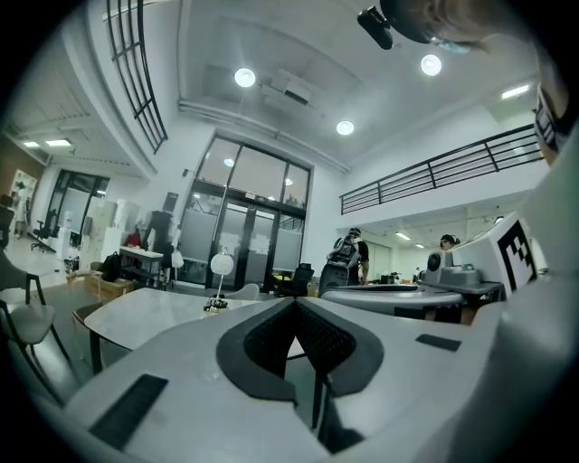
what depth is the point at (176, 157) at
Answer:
98.8 inches.
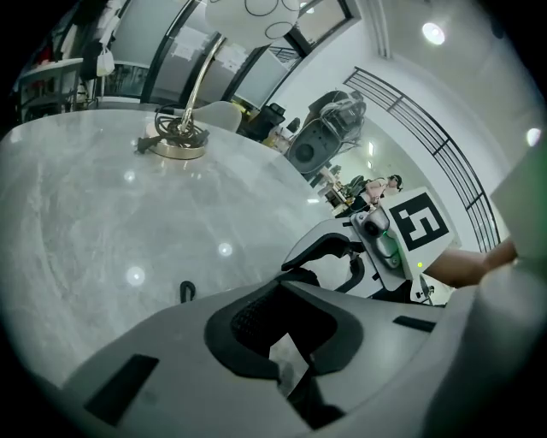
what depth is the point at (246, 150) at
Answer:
16.7 inches.
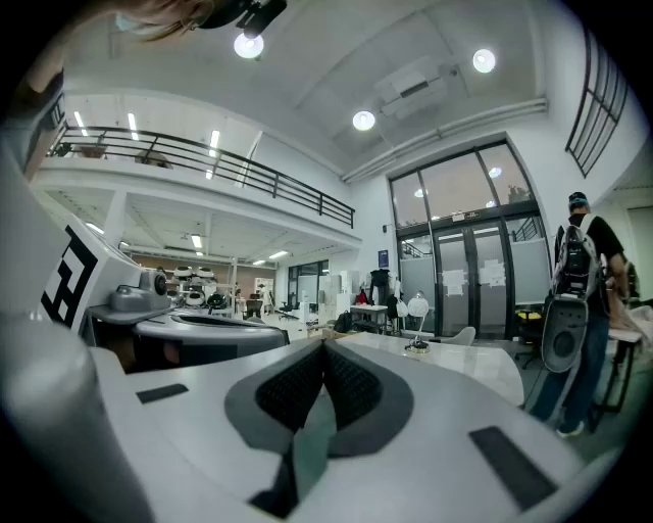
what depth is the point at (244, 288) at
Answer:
204.8 inches.
